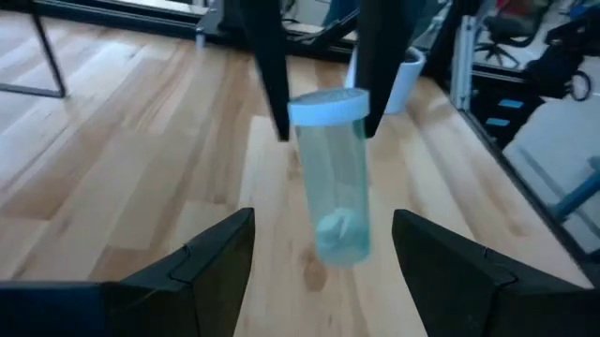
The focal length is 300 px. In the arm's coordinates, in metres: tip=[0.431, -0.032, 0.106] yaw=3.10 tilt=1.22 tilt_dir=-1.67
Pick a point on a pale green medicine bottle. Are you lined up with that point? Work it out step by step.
Pale green medicine bottle: at (328, 111)
Going straight down, the gripper lands at: (330, 223)
Error right in the picture ≈ -0.008 m
Error up in the picture ≈ 0.015 m
Picture right, in the arm's axes = (cos(yaw), sin(yaw)) = (cos(3.10), sin(3.10)) = (-0.999, 0.042)
Picture up, in the arm's axes = (-sin(yaw), cos(yaw)) = (-0.042, -0.999)
Move = error right * picture right + error up * picture up = -0.008 * (-0.999, 0.042) + 0.015 * (-0.042, -0.999) = (0.007, -0.015) m
Target = tip + move = (0.431, -0.032) + (0.007, -0.015) = (0.438, -0.047) m
Distance to move = sqrt(0.007^2 + (-0.015)^2) = 0.017 m
Lined up (within 0.02 m)? 0.017 < 0.02, so yes
